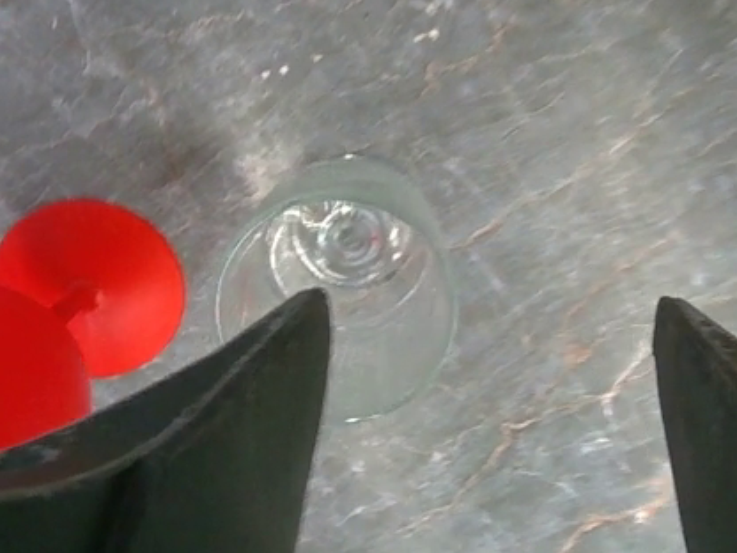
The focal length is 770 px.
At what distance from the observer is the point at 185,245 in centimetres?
32.8

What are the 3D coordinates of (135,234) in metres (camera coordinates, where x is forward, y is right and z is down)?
(0.325, -0.090, -0.017)

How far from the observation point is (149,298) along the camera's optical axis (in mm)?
330

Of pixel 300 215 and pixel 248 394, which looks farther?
pixel 300 215

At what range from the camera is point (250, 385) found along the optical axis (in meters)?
0.107

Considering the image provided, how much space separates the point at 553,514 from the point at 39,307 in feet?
0.792

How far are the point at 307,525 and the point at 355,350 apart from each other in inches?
3.42

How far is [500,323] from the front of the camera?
334 mm

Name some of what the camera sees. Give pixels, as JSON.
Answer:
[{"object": "glass", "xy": [339, 272]}]

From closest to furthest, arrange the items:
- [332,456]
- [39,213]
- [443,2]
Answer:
1. [443,2]
2. [39,213]
3. [332,456]

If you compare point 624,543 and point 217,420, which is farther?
point 624,543

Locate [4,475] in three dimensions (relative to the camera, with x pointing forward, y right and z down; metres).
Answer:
(0.077, -0.032, 0.018)

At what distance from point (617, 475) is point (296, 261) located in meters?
0.179

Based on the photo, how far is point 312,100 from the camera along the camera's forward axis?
310 mm

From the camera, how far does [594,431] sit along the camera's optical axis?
0.347 metres

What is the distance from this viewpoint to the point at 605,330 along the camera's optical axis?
33.3 cm

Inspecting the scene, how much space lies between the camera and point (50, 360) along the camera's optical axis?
0.219 metres

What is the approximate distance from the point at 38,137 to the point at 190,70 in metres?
0.064
